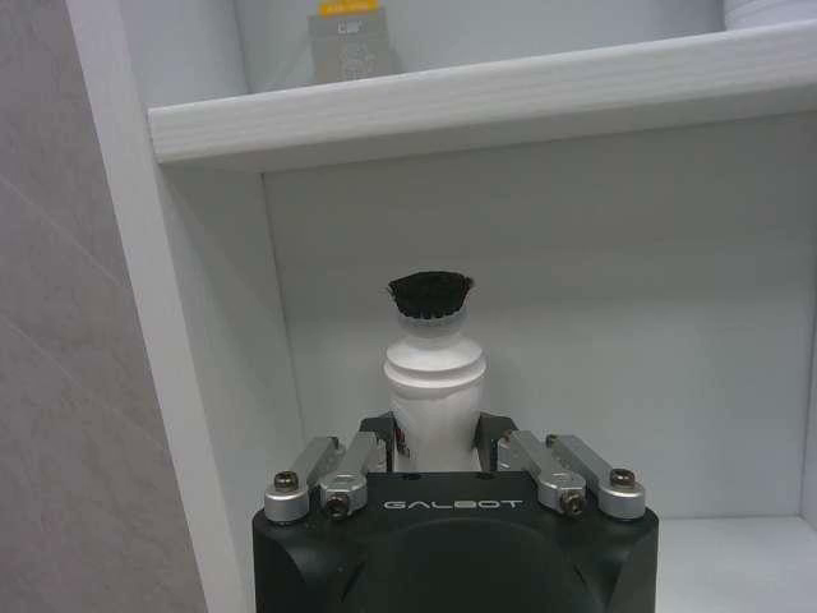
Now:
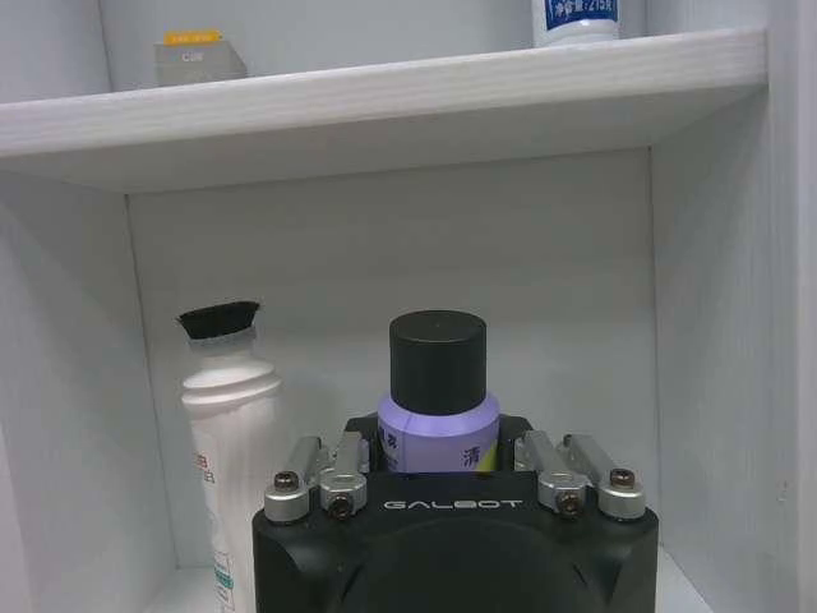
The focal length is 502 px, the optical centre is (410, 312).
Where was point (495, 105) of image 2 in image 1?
[731, 89]
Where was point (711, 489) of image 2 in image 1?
out of view
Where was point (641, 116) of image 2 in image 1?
out of view
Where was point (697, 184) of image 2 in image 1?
out of view
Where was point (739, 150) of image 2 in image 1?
out of view
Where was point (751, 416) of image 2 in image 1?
out of view
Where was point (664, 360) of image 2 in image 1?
out of view
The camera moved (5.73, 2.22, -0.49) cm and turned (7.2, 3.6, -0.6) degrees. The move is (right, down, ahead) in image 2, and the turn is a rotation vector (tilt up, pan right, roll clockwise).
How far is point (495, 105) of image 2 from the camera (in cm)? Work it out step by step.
Match in image 1: (731, 89)
Lens distortion: small
Corrected for the turn = (731, 89) rotated by (-7.2, -3.6, 0.6) degrees = (677, 170)
Shift in x = 677 - 495 = 182 px
Pixels from centre = 677 - 410 = 267 px
Depth = (focal length * move right - pixels from centre * move ahead) / shift = (502 * 5.73 - 267 * (-0.49)) / 182 = (2876.46 - (-130.83)) / 182 = 3007.29 / 182 = 16.5 cm
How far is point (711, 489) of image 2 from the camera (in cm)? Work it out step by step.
Match in image 1: out of view, so can't triangulate
Depth by eye: about 20.4 cm
